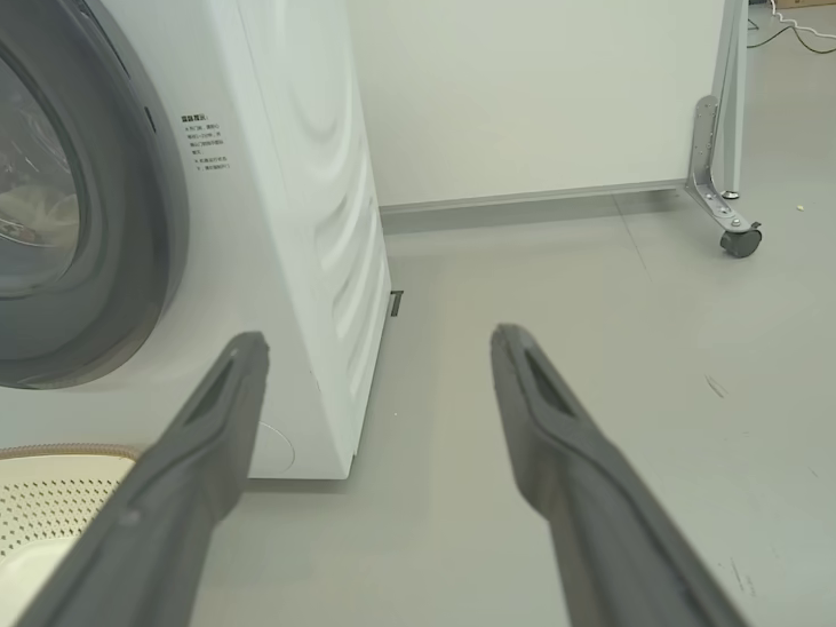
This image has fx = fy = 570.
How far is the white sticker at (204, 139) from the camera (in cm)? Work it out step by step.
True size ~ 4.6 cm
Opposite edges: (198, 113), (212, 170)
Apparent size = sqrt((212 - 198)**2 + (170 - 113)**2) = 59 px
Distance from the camera = focal length * true size / apparent size = 570 * 4.6 / 59 = 44.4 cm
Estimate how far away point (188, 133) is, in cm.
45.7
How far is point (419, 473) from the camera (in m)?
0.708
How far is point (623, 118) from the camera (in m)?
1.072
